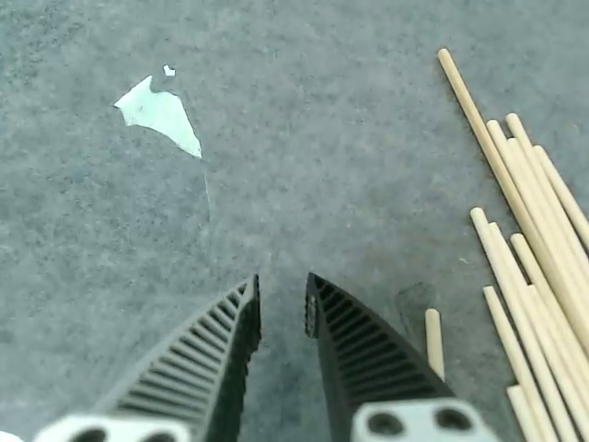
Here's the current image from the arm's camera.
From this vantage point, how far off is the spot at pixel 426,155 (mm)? around 203mm
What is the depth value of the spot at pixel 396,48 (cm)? around 22.4cm
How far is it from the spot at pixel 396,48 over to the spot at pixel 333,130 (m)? around 0.066m
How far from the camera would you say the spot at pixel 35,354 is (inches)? around 5.8in
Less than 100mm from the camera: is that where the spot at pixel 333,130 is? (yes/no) no
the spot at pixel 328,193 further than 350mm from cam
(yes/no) no
